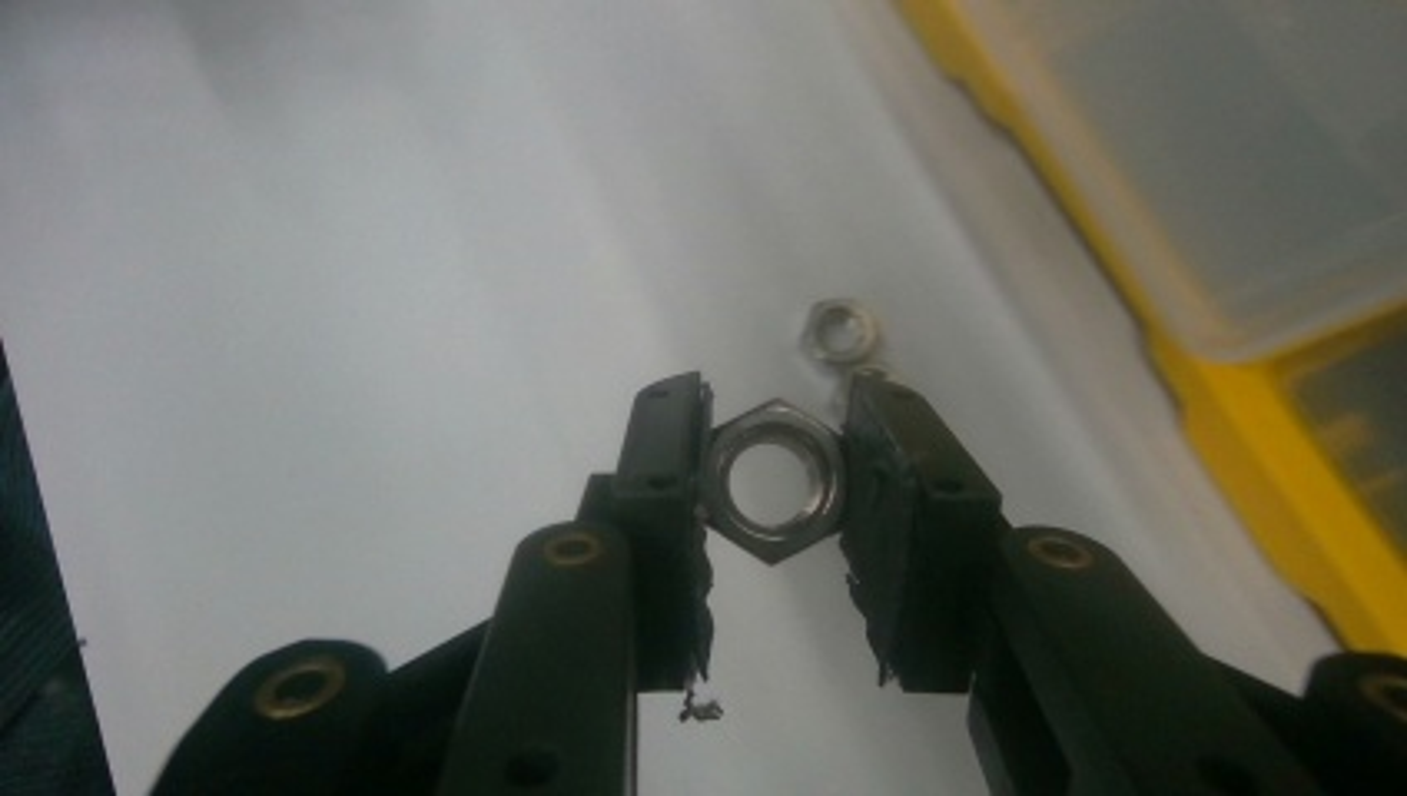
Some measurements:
camera range to the loose nut at (841,330) (centimetres) ... 23
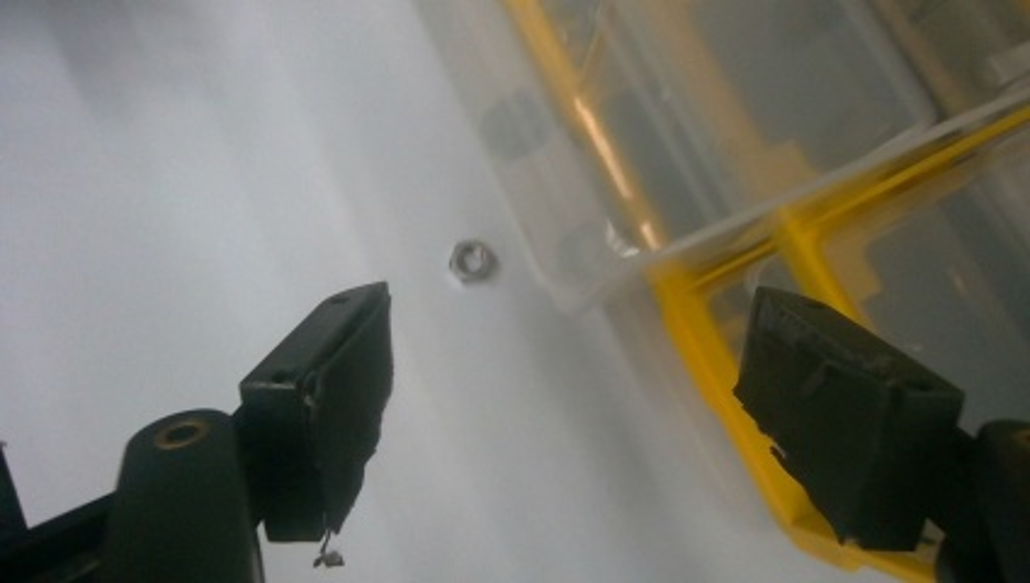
camera range to the small metal hex nut at (472,261) (centimetres) ... 29
